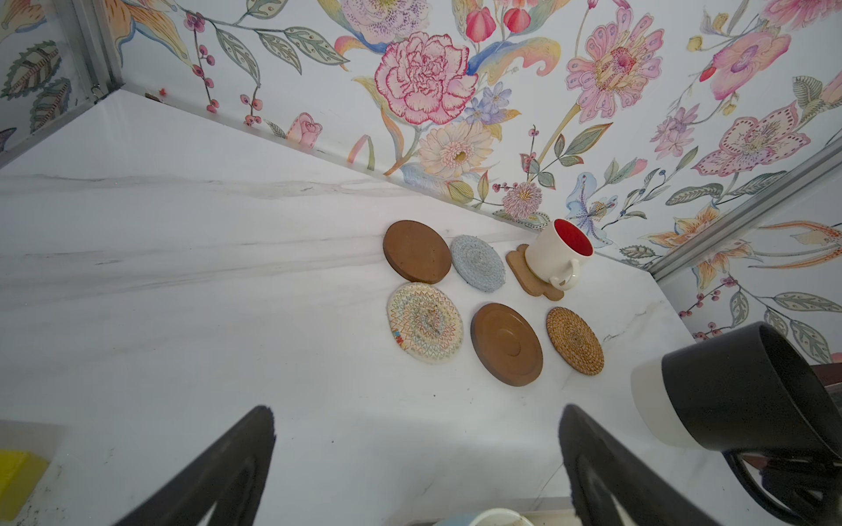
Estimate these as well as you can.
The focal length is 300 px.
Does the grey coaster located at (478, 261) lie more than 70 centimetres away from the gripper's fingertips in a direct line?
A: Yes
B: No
B
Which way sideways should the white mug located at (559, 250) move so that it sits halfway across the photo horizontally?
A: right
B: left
B
